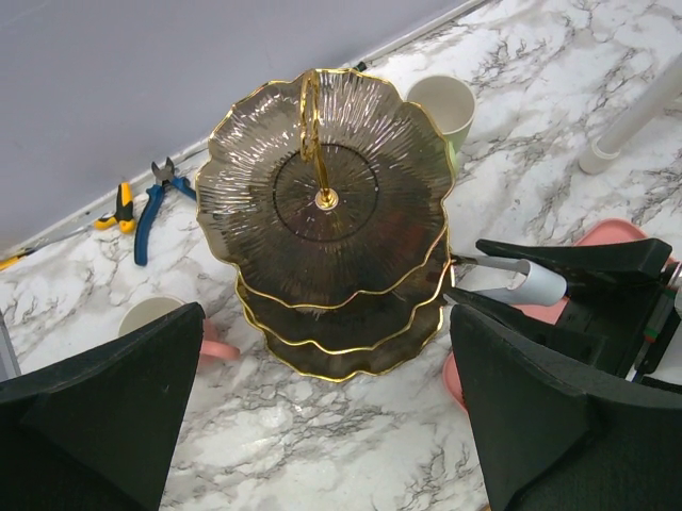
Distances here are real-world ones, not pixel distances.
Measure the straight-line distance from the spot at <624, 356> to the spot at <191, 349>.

Around 20.5 centimetres.

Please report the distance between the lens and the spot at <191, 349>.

Roughly 13.8 centimetres from the viewpoint.

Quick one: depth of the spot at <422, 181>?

About 28.2 centimetres.

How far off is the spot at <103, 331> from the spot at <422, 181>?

I'd say 45.1 centimetres.

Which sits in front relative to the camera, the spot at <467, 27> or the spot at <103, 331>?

The closer one is the spot at <103, 331>.

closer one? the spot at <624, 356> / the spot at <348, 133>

The spot at <624, 356>, by the look of it.

